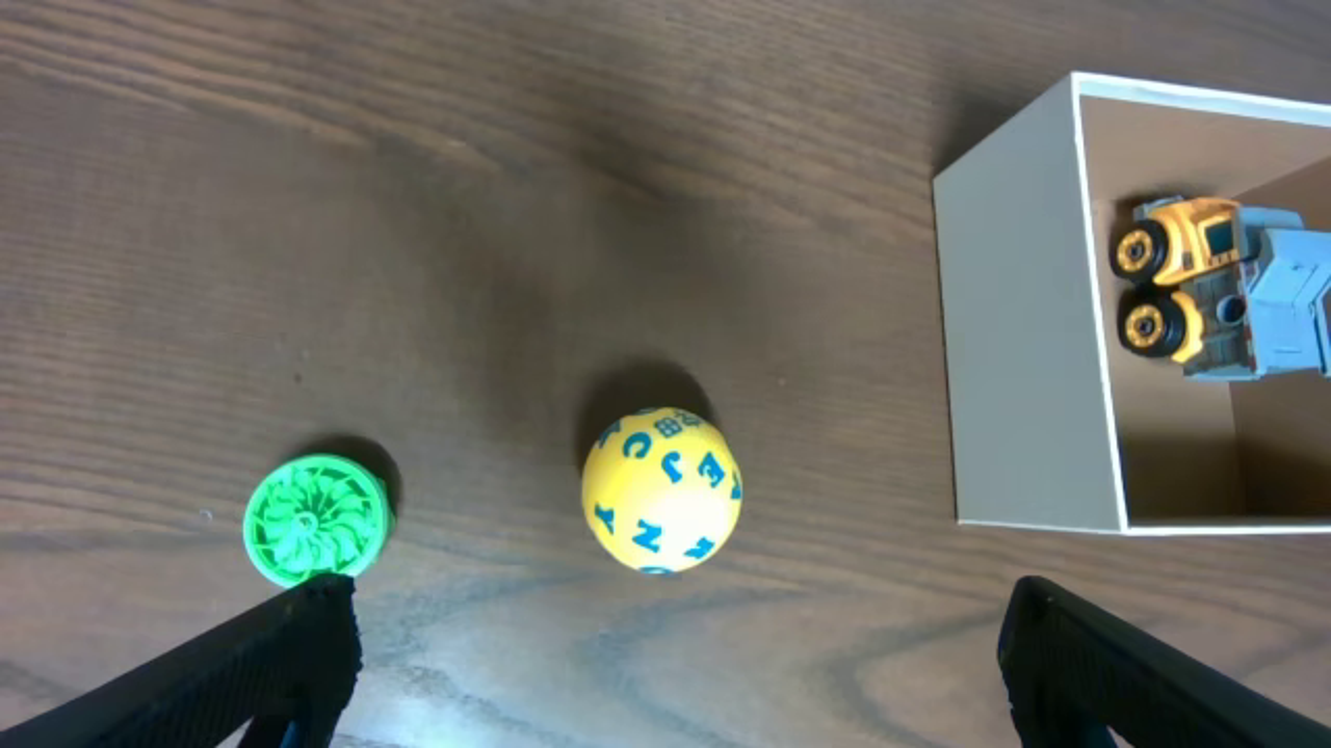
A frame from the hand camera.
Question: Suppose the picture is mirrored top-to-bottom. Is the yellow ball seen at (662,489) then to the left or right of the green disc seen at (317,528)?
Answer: Right

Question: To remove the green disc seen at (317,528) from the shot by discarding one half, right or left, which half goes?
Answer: Left

